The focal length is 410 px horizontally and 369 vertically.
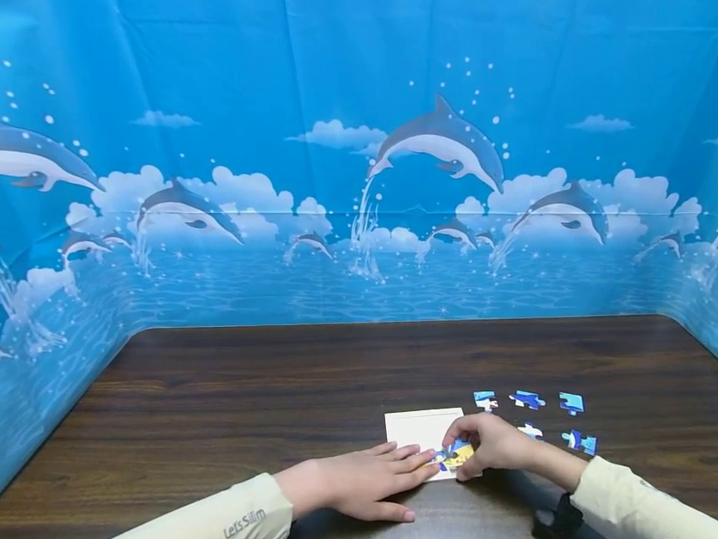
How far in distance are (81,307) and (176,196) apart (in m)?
0.237

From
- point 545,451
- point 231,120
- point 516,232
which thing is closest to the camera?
point 545,451

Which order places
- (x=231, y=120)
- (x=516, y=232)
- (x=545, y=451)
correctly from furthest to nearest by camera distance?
(x=516, y=232) → (x=231, y=120) → (x=545, y=451)

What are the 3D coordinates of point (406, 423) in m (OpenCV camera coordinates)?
(0.117, 0.417, 0.964)

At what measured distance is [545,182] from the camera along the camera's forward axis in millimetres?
585

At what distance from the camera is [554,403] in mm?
552

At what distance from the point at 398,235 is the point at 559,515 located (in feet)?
1.485

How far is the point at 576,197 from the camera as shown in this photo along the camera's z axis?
1.959 ft

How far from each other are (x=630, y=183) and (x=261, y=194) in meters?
0.552

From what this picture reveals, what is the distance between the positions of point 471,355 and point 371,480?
30.8 cm

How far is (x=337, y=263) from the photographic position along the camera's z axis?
2.267 feet

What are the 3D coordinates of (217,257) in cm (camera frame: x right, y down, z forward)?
(-23.5, -2.1, 70.2)

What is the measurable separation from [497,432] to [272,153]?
19.58 inches

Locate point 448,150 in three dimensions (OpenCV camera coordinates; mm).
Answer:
(127, -188, 572)

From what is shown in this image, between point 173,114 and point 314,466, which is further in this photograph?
point 173,114

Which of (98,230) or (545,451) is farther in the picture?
(98,230)

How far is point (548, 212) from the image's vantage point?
61.2cm

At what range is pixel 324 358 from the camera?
0.681 metres

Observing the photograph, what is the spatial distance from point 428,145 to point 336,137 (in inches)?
5.12

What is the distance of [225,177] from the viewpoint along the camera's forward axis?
2.027ft

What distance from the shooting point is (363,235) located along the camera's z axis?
2.152ft

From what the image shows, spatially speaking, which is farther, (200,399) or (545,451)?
(200,399)

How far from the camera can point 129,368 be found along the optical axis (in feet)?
2.331
